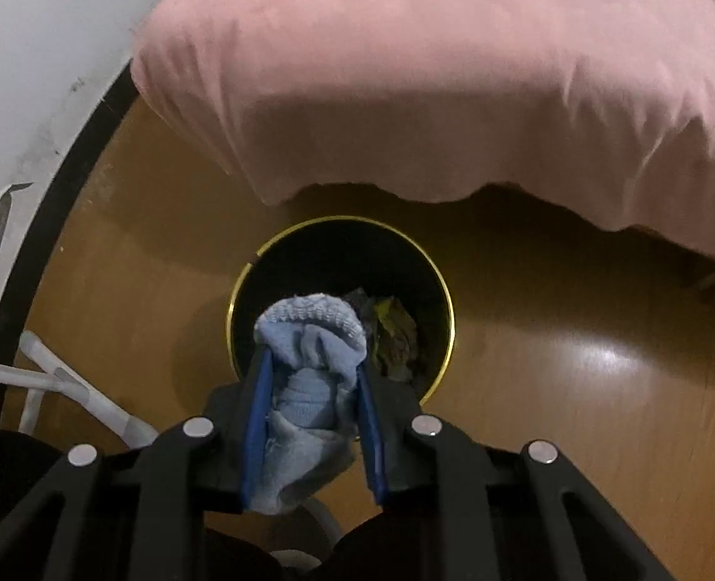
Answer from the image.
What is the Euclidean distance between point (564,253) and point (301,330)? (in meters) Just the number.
0.628
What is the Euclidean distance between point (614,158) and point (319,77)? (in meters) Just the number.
0.287
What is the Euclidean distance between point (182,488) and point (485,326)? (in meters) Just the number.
0.585
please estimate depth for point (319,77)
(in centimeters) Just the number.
29.8
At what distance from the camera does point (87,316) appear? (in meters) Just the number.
0.704
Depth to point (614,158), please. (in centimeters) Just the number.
29.0
